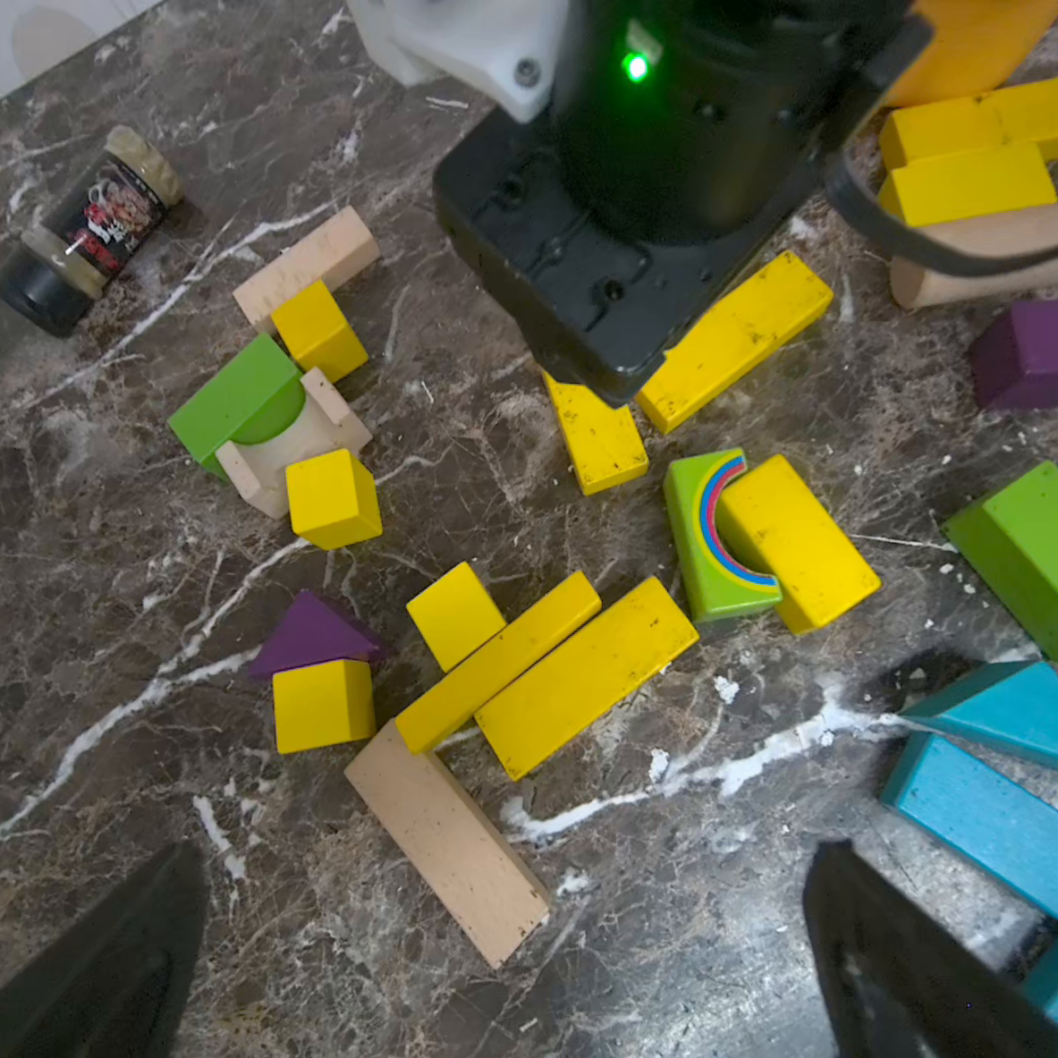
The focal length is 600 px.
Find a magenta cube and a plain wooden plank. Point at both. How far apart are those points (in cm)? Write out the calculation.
Magenta cube: pixel (1038, 355), depth ~ 22.6 cm
Plain wooden plank: pixel (430, 814), depth ~ 23.3 cm
Gap in the image plane ~ 28.2 cm
Depth gap = 23.3 - 22.6 = 0.7 cm
Total distance = sqrt(gap in the image plane**2 + depth gap**2) = sqrt(28.2**2 + 0.7**2) = 28.2 cm
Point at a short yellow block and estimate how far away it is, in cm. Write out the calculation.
Pixel: (621, 650)
Opposite edges: (492, 748), (677, 606)
Size in pixels = sqrt((677 - 492)**2 + (748 - 606)**2) = 233 px
Actual size ~ 8.9 cm
Distance = focal length * actual size / size in pixels = 600 * 8.9 / 233 = 22.9 cm
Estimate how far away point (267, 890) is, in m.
0.250
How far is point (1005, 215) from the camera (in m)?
0.243
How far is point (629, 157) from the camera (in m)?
0.118
